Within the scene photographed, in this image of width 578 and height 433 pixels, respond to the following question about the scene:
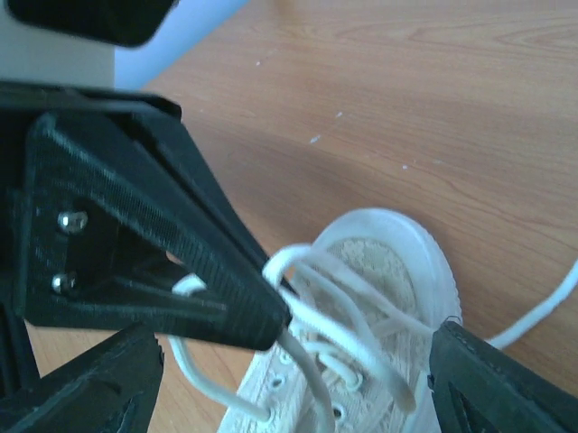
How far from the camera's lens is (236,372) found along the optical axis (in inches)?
9.23

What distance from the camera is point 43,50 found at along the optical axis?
0.100 m

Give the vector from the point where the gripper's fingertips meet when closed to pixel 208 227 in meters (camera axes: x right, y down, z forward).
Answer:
(-0.023, -0.031, 0.001)

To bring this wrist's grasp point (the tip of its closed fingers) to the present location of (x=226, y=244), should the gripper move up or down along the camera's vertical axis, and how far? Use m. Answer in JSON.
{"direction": "up", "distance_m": 0.026}

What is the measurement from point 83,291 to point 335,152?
258 millimetres

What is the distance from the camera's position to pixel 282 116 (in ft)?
1.296

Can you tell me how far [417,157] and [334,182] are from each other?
70mm

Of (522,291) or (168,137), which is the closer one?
(168,137)

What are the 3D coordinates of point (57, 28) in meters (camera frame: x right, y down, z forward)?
(-0.057, -0.046, 0.086)

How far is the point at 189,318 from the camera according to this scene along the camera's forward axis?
3.88 inches

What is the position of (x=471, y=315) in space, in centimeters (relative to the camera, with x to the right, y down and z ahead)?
(10.4, 5.7, 20.1)

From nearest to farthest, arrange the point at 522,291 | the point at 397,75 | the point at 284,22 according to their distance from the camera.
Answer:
the point at 522,291, the point at 397,75, the point at 284,22

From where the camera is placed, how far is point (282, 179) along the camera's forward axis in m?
0.333

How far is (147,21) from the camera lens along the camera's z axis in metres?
0.104

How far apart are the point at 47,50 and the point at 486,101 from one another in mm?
307

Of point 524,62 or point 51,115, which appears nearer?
point 51,115

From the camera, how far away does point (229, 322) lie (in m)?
0.095

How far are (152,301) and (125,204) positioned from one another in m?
0.033

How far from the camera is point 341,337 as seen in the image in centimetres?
9.6

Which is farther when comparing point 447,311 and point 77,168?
point 447,311

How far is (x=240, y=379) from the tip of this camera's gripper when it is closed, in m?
0.157

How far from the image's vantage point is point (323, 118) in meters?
0.365

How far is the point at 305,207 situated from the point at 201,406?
166 mm

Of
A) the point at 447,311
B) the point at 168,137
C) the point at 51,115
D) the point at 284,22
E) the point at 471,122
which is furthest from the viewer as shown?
the point at 284,22

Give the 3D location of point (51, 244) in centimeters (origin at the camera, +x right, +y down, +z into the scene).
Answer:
(-6.4, 0.8, 9.5)

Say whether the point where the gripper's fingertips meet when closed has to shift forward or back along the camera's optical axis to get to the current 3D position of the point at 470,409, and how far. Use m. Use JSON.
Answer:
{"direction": "back", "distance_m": 0.018}

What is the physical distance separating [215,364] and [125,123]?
0.187 meters
